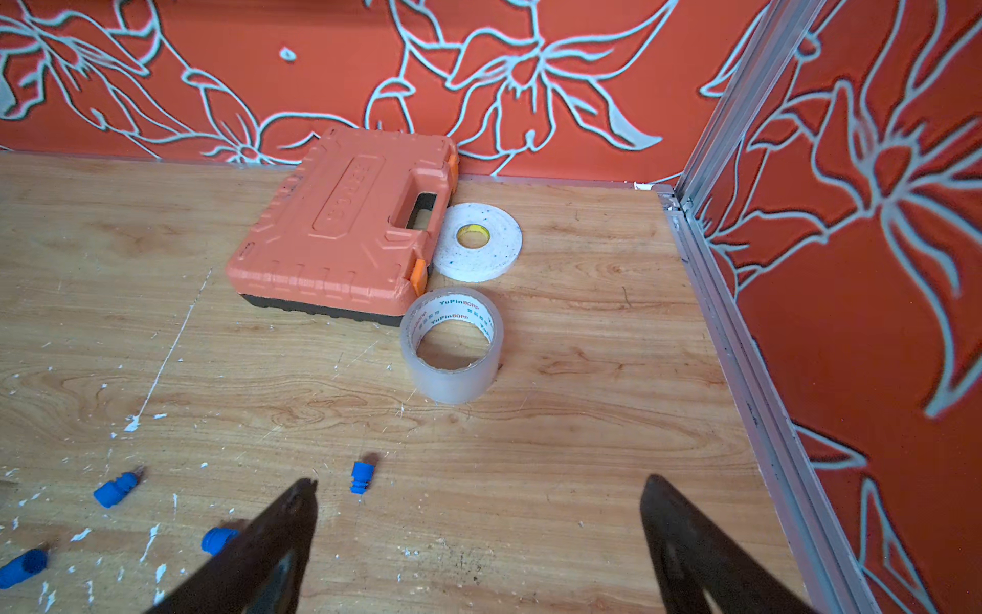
* **approach-axis distance from the fingertips to the stopper near column 362, row 475:** 0.122 metres
* **required lateral move for the stopper near column 362, row 475:** left
